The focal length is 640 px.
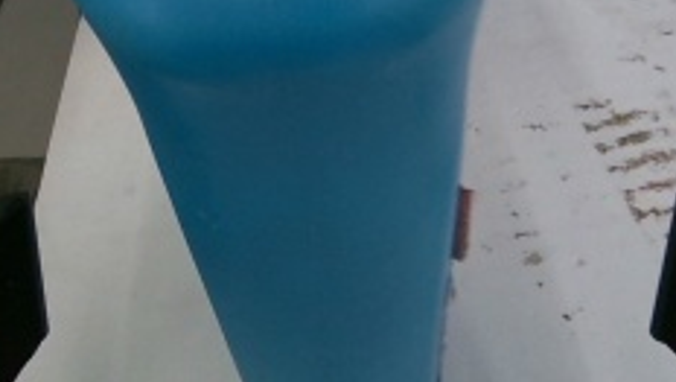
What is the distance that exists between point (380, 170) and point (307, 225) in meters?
0.01

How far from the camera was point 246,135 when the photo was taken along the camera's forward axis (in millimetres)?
65

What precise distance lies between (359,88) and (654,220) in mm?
199

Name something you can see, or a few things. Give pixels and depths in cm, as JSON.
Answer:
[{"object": "blue bottle", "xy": [313, 164], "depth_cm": 6.9}]

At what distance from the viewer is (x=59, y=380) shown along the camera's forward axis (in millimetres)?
202

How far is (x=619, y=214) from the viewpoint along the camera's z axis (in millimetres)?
231

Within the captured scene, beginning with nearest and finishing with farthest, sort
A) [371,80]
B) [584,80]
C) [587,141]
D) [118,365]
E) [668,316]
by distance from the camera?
[371,80]
[668,316]
[118,365]
[587,141]
[584,80]

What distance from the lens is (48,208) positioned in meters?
0.25

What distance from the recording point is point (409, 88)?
0.213ft

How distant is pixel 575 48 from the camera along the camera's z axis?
0.948ft

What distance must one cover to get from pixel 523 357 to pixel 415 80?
0.16 m

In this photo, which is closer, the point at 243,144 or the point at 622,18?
the point at 243,144

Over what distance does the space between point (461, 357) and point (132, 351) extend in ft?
0.35

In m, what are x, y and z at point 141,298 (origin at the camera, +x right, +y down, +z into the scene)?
(-0.070, 0.038, 0.221)

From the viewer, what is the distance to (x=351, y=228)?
7.9cm

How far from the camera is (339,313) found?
93mm

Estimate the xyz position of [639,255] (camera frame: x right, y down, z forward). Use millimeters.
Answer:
(100, 21, 219)

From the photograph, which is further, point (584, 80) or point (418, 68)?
point (584, 80)
